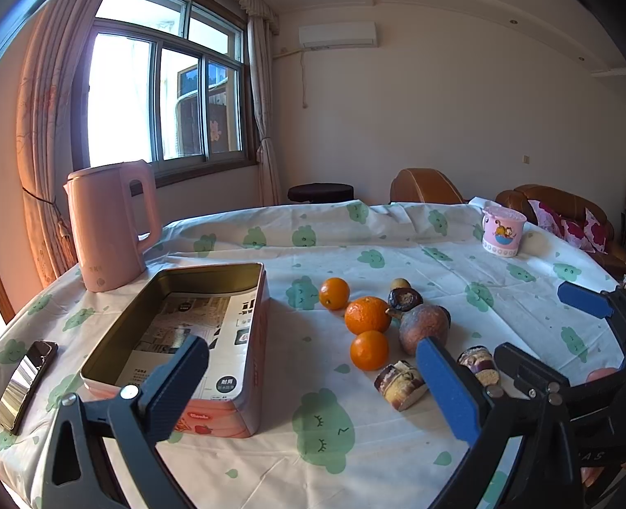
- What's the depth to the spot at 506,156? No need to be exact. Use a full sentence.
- The spot at 506,156 sits 2.0 meters from the camera.
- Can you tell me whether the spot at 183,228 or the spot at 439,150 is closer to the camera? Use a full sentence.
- The nearer to the camera, of the spot at 183,228 and the spot at 439,150, is the spot at 183,228.
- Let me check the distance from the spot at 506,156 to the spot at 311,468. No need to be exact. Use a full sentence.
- As the crow flies, the spot at 506,156 to the spot at 311,468 is 3.0 meters.
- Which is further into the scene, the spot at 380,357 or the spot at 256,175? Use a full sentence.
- Between the spot at 380,357 and the spot at 256,175, the object deeper in the scene is the spot at 256,175.
